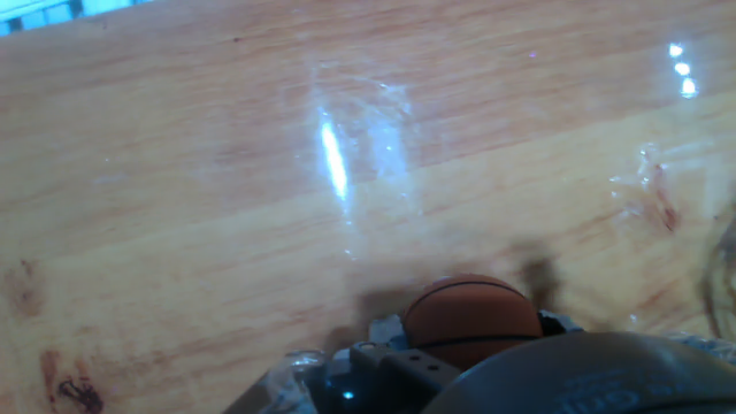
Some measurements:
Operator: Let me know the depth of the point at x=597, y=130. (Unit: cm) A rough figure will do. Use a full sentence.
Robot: The estimated depth of the point at x=597, y=130 from the camera is 39 centimeters.
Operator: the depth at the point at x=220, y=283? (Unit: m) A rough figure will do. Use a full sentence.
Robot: The range from the camera to the point at x=220, y=283 is 0.38 meters.
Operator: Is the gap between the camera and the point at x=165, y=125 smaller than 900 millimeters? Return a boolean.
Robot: true
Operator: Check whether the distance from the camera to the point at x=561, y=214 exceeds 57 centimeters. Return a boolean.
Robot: false
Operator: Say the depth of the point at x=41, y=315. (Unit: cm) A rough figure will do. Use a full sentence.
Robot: Looking through the camera, the point at x=41, y=315 is about 37 centimeters away.
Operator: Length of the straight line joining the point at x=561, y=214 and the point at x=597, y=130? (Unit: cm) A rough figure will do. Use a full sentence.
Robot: Taking depth into account, the point at x=561, y=214 and the point at x=597, y=130 are 7 centimeters apart.
